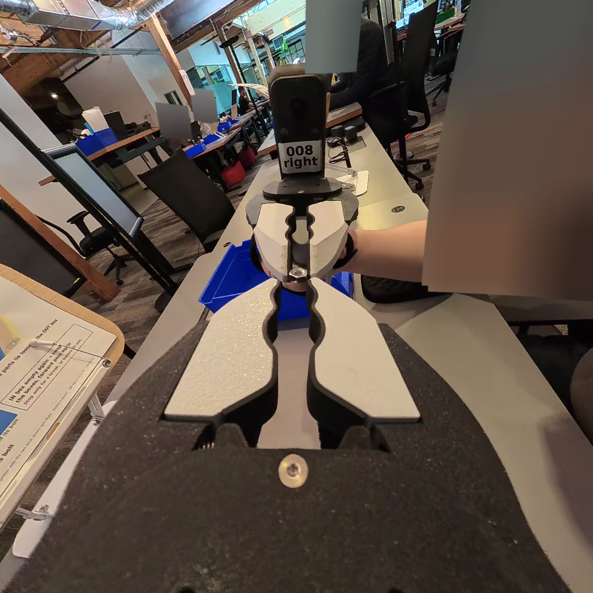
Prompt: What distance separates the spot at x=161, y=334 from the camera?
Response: The depth of the spot at x=161, y=334 is 64.6 centimetres.

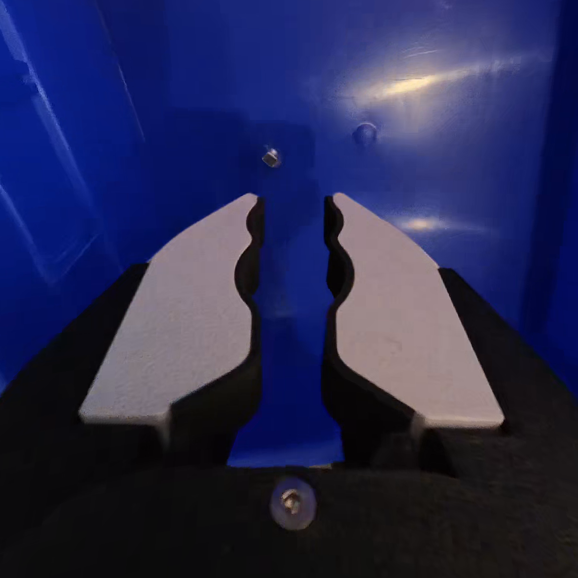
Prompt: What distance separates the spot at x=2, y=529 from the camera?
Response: The depth of the spot at x=2, y=529 is 5.6 centimetres.

